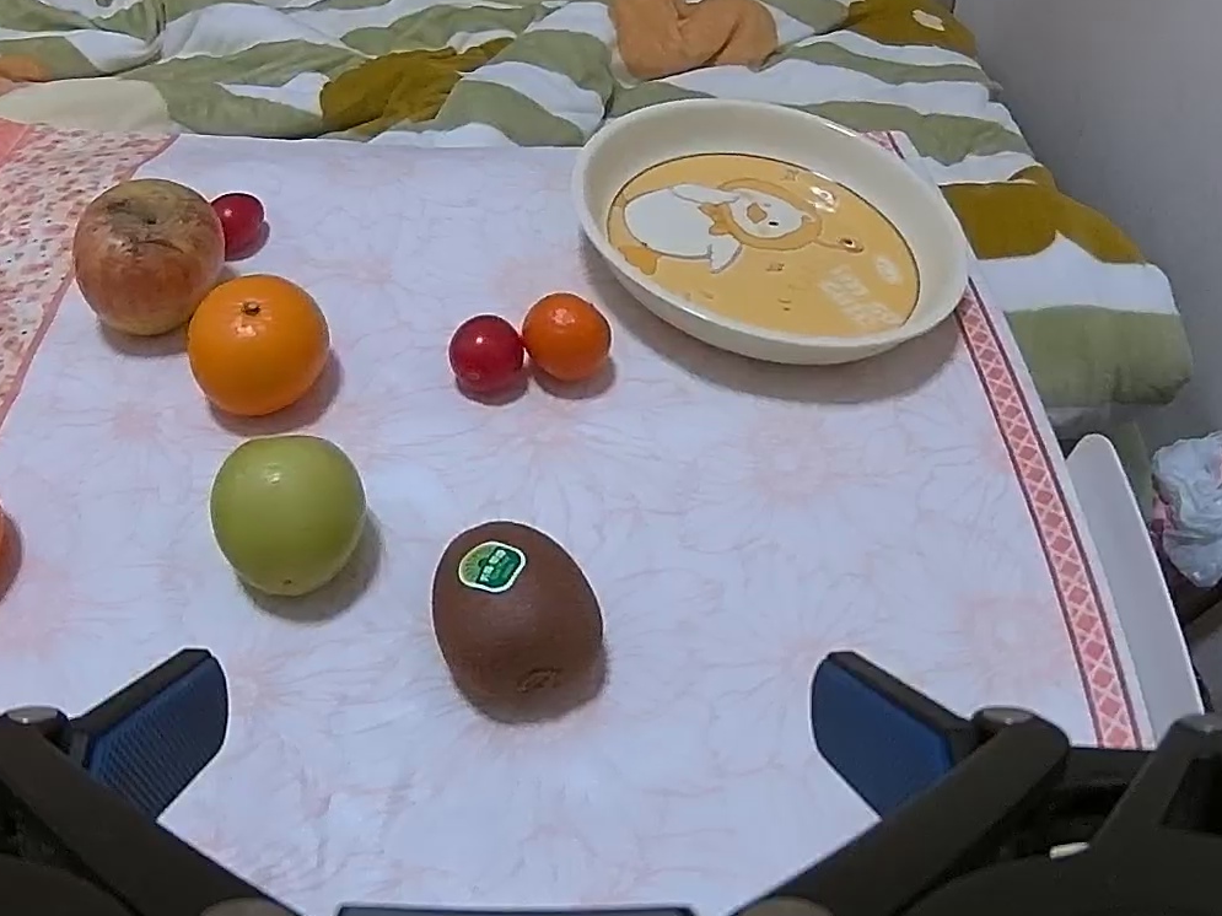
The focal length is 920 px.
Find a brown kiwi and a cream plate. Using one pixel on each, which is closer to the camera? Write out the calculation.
Brown kiwi: at (518, 618), depth ≈ 27.7 cm
Cream plate: at (774, 247), depth ≈ 44.7 cm
Comparison: 27.7 < 44.7
Answer: brown kiwi
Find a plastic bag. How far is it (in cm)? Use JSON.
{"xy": [1216, 492], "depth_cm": 68.4}
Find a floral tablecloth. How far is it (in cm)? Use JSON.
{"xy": [749, 523], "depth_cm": 34.7}
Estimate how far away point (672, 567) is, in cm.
33.4
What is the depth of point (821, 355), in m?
0.37
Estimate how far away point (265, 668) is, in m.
0.30
